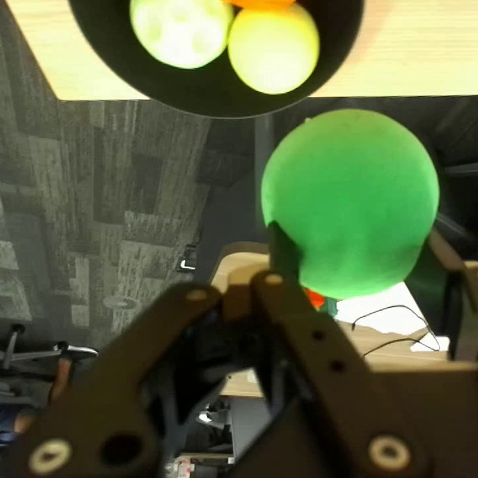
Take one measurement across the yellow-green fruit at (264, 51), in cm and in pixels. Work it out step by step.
True size ~ 5.8 cm
Endpoints: (229, 55), (319, 45)
Apparent size = sqrt((319 - 229)**2 + (55 - 45)**2) = 91 px
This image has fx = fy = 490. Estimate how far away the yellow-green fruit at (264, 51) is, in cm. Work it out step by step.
Depth = focal length * true size / apparent size = 490 * 5.8 / 91 = 31.2 cm
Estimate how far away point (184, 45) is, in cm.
30.7
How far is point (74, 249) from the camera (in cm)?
204.9
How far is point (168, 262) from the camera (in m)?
2.089
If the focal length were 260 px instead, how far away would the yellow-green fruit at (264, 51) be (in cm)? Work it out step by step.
Depth = focal length * true size / apparent size = 260 * 5.8 / 91 = 16.6 cm
